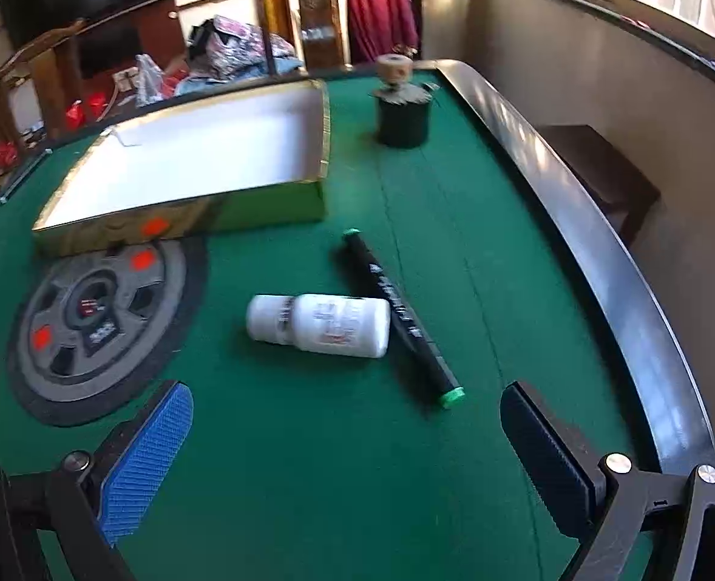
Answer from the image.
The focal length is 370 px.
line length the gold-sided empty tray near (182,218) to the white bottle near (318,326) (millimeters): 171
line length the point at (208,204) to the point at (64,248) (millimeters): 181
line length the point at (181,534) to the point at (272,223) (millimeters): 242
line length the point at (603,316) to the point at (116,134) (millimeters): 598
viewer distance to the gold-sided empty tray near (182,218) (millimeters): 287
